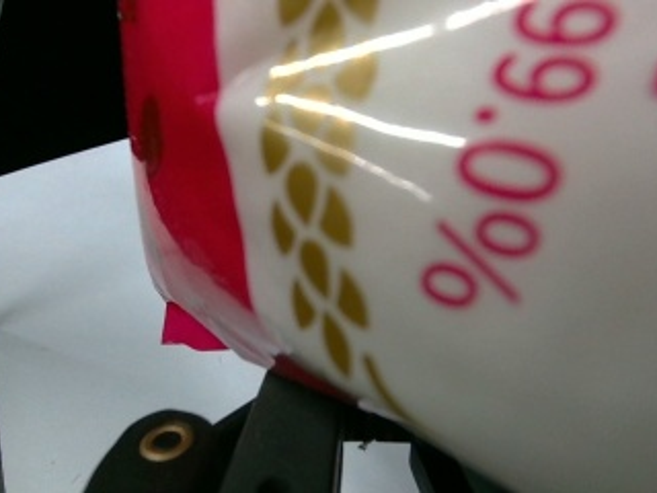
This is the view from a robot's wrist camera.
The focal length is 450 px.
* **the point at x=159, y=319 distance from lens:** 236 mm
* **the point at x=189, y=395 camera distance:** 199 mm
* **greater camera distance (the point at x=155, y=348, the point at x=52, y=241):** The point at x=52, y=241
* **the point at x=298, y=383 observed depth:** 74 mm
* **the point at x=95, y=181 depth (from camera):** 356 mm
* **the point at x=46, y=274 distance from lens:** 270 mm
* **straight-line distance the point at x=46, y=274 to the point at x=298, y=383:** 260 mm
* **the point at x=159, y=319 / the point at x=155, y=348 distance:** 20 mm
